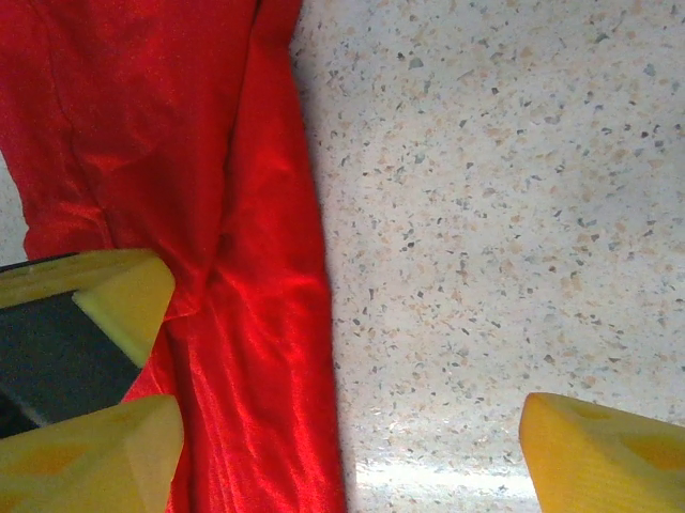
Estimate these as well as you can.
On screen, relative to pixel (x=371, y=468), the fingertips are higher.
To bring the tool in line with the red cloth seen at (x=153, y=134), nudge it left.
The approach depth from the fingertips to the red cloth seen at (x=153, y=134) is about 0.149 m.
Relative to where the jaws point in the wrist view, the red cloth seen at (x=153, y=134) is 0.036 m up.
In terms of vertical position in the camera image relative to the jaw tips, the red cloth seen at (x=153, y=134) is further up.
